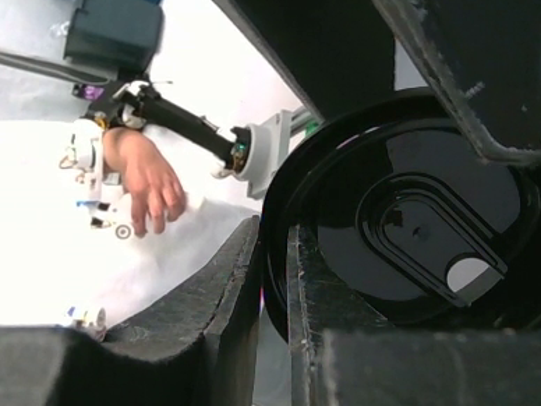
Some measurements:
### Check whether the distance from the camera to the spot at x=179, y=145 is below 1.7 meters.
yes

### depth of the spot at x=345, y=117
0.139 meters

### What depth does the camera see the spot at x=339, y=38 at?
0.151 meters

